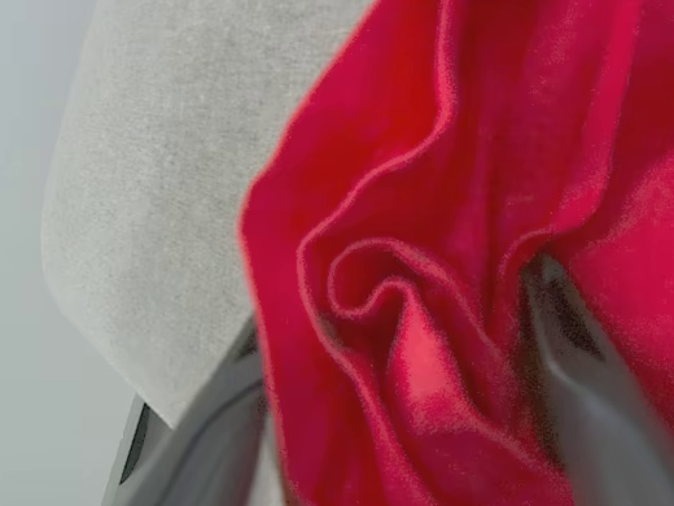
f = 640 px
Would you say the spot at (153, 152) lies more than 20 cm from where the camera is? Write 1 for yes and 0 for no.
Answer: 1
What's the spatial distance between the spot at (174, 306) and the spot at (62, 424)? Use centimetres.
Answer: 63.4
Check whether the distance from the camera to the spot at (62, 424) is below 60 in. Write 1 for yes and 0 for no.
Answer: 1
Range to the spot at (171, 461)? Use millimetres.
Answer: 77
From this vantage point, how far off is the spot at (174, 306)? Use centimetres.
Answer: 29.1
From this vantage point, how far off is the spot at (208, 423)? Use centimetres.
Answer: 8.1
